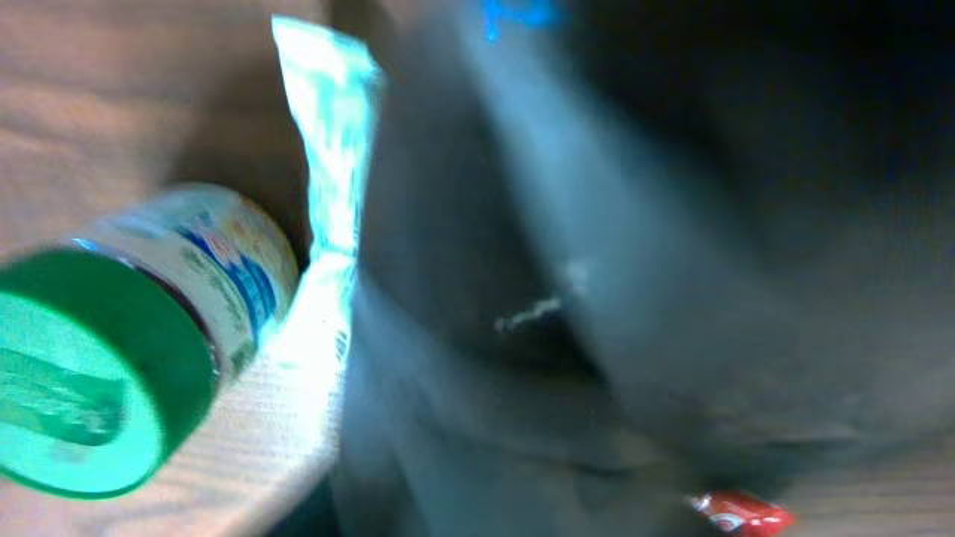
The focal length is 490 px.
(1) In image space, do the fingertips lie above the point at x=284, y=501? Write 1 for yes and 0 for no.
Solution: 1
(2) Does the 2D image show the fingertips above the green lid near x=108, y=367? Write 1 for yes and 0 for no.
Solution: 0
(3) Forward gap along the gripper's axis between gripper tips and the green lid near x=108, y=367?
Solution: 2 cm
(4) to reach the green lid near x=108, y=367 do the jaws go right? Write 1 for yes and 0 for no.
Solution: 0
